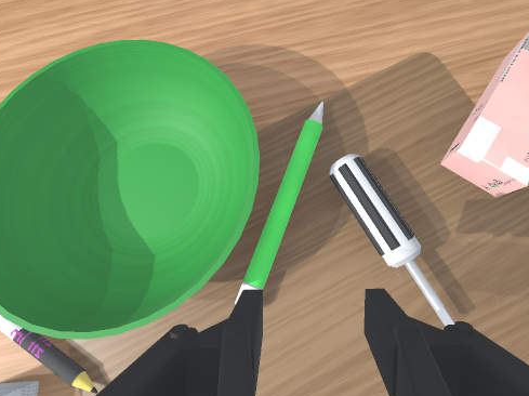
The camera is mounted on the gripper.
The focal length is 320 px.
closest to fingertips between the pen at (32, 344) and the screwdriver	screwdriver
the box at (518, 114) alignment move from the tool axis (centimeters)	13.0 right / 7.6 up
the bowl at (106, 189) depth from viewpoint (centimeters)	22.2
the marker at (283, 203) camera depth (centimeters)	20.4
